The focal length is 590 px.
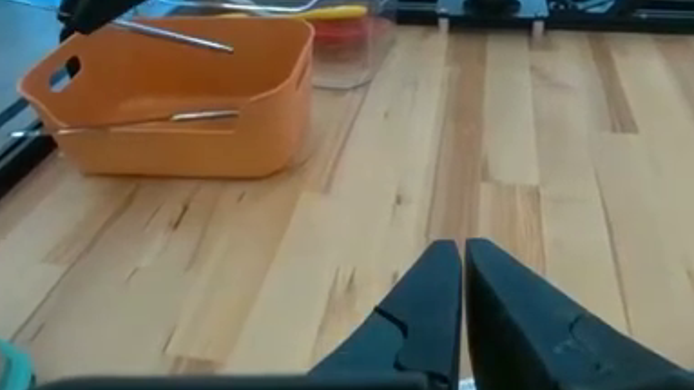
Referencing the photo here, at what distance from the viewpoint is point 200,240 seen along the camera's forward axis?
0.413 meters

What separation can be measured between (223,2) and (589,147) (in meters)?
0.382

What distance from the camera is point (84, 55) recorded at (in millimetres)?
515

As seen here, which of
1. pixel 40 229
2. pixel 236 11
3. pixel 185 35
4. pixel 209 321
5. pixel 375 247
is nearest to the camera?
pixel 209 321

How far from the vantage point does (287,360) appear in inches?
12.94

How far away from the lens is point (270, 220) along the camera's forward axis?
42.4 cm

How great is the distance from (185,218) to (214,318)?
0.101 metres

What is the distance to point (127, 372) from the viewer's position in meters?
0.334

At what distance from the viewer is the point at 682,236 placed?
371 millimetres

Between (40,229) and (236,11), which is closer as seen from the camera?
(40,229)

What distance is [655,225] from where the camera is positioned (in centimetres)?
38.2

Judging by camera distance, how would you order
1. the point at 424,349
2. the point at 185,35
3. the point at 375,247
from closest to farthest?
1. the point at 424,349
2. the point at 375,247
3. the point at 185,35

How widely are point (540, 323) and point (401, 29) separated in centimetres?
63.3

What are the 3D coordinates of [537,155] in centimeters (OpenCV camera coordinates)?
(15.3, -3.2, 45.8)

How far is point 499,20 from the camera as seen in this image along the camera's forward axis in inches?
25.35

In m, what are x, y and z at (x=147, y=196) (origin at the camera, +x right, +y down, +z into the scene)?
(-0.147, 0.001, 0.457)

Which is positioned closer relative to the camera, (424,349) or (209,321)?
(424,349)

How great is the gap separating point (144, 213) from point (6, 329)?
0.367ft

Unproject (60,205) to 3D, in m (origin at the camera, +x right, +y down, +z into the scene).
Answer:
(-0.209, 0.007, 0.458)

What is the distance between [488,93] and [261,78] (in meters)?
0.209

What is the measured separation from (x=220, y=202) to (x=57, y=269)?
0.111 meters

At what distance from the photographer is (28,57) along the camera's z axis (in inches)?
107.95

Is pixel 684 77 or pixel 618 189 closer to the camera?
pixel 618 189
